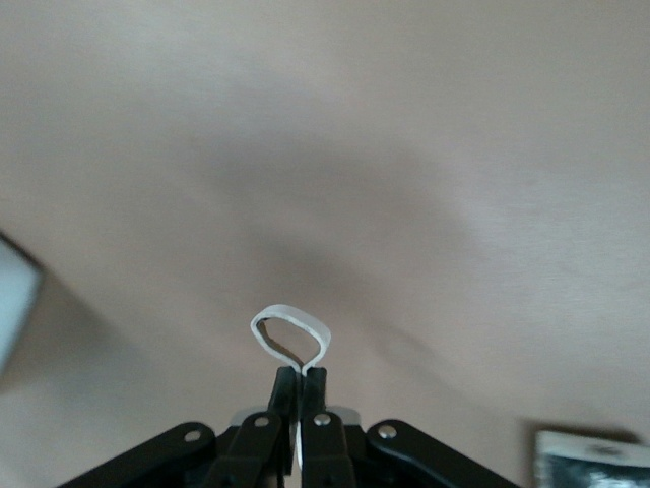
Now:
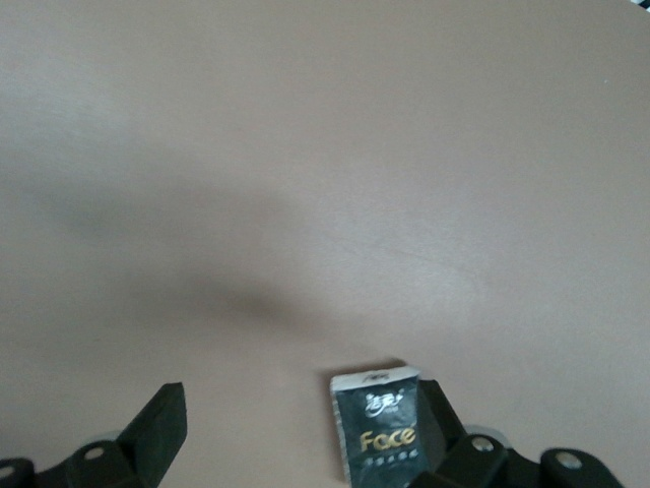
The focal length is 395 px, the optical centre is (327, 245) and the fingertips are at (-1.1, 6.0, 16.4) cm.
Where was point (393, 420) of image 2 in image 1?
out of view
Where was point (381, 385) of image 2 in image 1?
[613, 466]
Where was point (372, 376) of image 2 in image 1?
[598, 448]
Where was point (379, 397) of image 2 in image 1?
[609, 480]
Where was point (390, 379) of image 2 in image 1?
[625, 461]
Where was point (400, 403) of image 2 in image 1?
out of view
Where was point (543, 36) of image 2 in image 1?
out of view
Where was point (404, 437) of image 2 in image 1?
out of view
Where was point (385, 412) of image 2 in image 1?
out of view
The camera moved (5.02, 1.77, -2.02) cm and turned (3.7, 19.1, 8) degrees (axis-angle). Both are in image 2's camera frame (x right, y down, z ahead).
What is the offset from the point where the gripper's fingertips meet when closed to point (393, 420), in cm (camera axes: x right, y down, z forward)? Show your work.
In image 1: out of view, so can't triangulate
Depth by eye ≈ 23.0 cm
Right of the camera = (x - centre x) × depth / focal length = (393 - 327) × 23.0 / 395 = 3.8 cm
Down from the camera = (y - centre y) × depth / focal length = (420 - 245) × 23.0 / 395 = 10.2 cm
From the fingertips = (right, down, depth) - fingertips = (3.8, 10.2, 23.0) - (-1.1, 6.0, 16.4) = (4.9, 4.2, 6.6) cm
Would closing now pinch that exact spot? no
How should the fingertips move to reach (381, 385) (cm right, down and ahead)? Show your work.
In image 1: (613, 466)
Lens distortion: small
Corrected for the turn = (613, 466) rotated by (-3.7, -19.1, -8) degrees = (476, 432)
Parallax in x = 476 - 381 = 95 px
Pixels from centre = 476 - 327 = 149 px
Depth = (focal length × move right - pixels from centre × move ahead) / parallax = (395 × 5.02 - 149 × (-2.02)) / 95 = (1982.9 - (-300.98)) / 95 = 2283.88 / 95 = 24.0 cm
Right of the camera = (x - centre x) × depth / focal length = (381 - 327) × 24.0 / 395 = 3.3 cm
Down from the camera = (y - centre y) × depth / focal length = (385 - 245) × 24.0 / 395 = 8.5 cm
From the fingertips = (right, down, depth) - fingertips = (3.3, 8.5, 24.0) - (-1.1, 6.0, 16.4) = (4.4, 2.5, 7.6) cm
Would closing now pinch that exact spot? no
